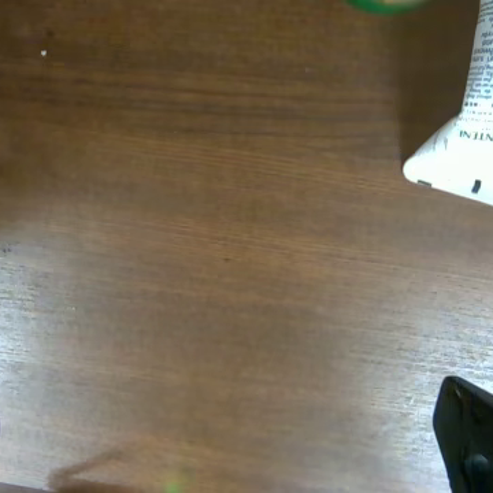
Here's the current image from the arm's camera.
Q1. what in-plane offset gets the end effector aligned with the white Pantene sachet in the wrist cam view
A1. Right 12.6 cm and up 2.0 cm

Q2. After a 29 cm push forward along its pointing axis, is the end effector still shy of the white Pantene sachet?
A2. Nope

